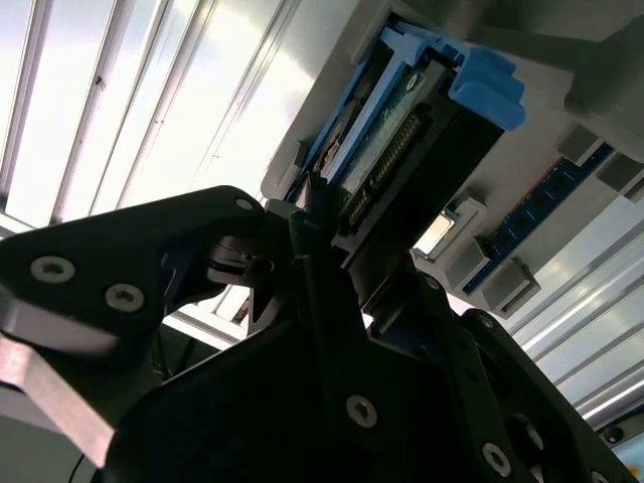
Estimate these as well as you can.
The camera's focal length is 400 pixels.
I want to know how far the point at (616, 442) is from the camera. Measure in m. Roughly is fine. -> Approximately 0.36 m
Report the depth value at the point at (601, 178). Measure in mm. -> Approximately 252 mm
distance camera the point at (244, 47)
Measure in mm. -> Approximately 234 mm
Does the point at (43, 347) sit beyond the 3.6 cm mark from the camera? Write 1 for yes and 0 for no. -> 1
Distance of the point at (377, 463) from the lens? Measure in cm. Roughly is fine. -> Approximately 6 cm
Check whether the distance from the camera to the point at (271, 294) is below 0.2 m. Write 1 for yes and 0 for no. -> 1
